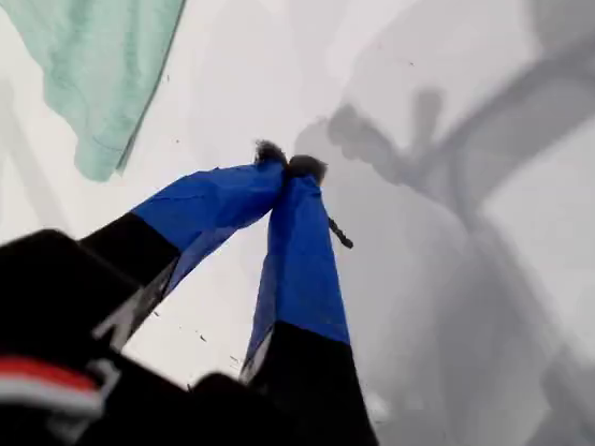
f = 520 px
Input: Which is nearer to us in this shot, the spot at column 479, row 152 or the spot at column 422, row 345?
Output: the spot at column 479, row 152
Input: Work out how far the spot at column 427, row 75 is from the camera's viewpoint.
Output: approximately 163 millimetres
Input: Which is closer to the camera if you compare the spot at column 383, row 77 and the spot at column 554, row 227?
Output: the spot at column 554, row 227
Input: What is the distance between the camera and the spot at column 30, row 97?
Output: approximately 369 millimetres
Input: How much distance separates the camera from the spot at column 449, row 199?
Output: approximately 167 millimetres
